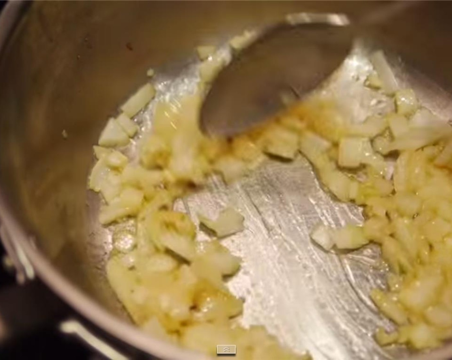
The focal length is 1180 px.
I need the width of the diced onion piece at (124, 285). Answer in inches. 0.4
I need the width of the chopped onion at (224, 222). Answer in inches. 0.4
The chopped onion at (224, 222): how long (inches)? 0.7
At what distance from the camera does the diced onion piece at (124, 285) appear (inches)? 18.1
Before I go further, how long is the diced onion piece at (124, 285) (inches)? 1.1
